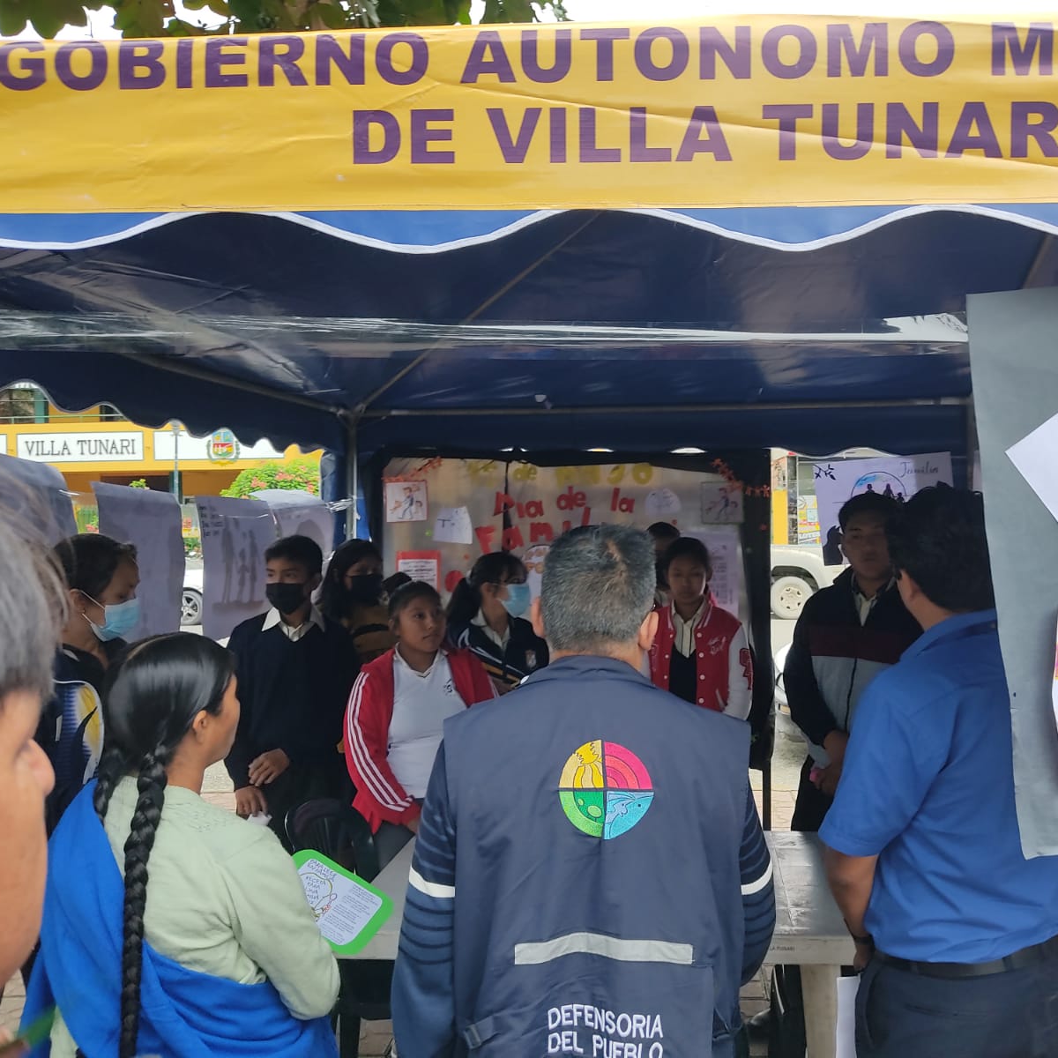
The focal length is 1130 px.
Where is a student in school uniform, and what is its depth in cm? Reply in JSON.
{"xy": [289, 691], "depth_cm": 310.8}
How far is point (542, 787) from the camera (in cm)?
170.7
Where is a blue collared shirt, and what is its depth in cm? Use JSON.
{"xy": [945, 808], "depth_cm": 185.6}
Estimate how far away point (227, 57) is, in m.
1.655
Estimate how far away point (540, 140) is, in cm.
165.0
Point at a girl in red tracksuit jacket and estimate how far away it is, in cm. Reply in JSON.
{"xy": [406, 714], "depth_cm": 279.5}
